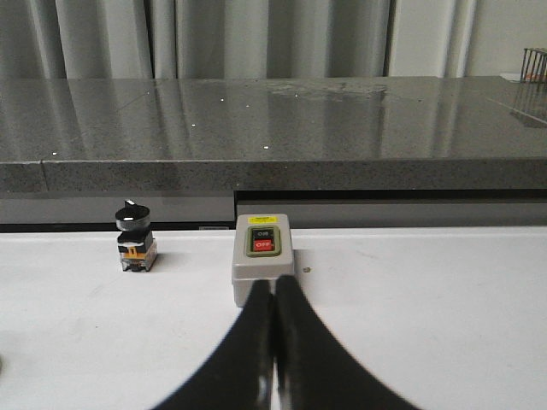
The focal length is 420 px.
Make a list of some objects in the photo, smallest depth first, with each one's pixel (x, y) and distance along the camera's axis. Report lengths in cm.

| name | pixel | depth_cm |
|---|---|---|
| gray box | [249, 265] | 39.0 |
| black wire rack | [534, 66] | 103.7 |

